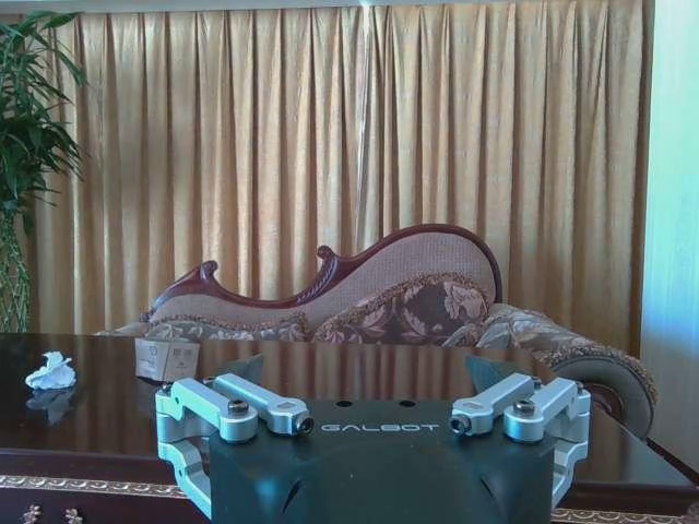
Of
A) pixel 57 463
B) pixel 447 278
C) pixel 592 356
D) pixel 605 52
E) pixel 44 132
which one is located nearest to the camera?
pixel 57 463

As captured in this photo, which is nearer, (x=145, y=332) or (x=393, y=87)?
(x=145, y=332)

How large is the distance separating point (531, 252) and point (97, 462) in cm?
250.6

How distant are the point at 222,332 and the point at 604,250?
2.16 metres

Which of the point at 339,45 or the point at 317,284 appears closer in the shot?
the point at 317,284

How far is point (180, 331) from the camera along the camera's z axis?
176.8 centimetres

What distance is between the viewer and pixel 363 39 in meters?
2.47

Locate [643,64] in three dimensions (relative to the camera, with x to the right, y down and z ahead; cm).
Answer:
(169.1, -113.3, 239.9)

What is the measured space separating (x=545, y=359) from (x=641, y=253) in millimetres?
1757

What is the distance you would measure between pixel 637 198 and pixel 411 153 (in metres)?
1.31

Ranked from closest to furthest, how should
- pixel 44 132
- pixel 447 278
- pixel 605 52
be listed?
1. pixel 447 278
2. pixel 44 132
3. pixel 605 52

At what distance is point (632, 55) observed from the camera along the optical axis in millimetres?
2417

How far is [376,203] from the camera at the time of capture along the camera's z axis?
8.271ft

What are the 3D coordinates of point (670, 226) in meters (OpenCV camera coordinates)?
(1.442, -0.170, 1.880)

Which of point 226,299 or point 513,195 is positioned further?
point 513,195

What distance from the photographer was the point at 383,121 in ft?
8.24

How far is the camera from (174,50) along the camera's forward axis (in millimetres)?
2560

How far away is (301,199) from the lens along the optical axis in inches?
100.28

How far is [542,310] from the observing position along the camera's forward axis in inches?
98.56

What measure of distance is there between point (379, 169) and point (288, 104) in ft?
2.20

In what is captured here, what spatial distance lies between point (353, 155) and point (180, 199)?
1.09m

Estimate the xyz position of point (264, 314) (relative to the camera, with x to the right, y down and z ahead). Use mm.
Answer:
(-369, 231, 1970)

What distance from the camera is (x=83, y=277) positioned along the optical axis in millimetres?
2652
